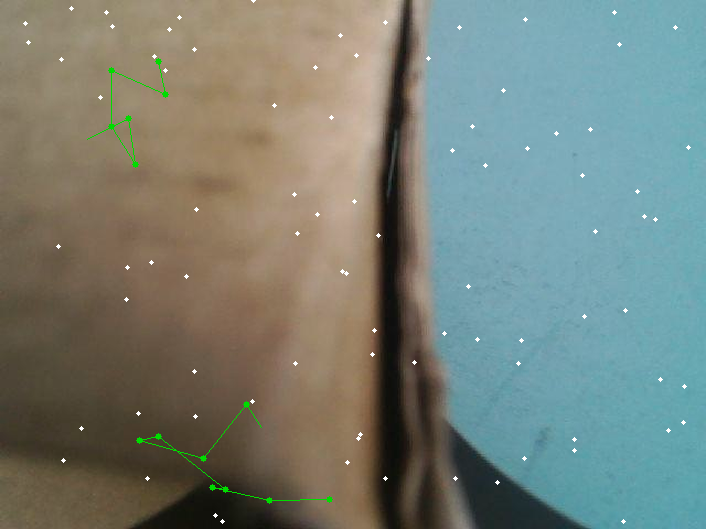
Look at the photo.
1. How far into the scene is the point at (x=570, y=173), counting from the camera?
Around 27.9 centimetres
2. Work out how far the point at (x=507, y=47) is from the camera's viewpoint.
Around 28.0 centimetres
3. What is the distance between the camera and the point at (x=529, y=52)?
Around 28.1 centimetres
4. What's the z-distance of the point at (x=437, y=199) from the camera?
Around 27.3 centimetres
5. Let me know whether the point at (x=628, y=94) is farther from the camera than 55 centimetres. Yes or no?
No
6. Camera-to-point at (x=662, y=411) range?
Around 27.5 centimetres
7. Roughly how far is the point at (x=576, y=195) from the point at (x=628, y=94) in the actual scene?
Around 6.0 centimetres
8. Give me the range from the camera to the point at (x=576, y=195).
Around 27.9 centimetres
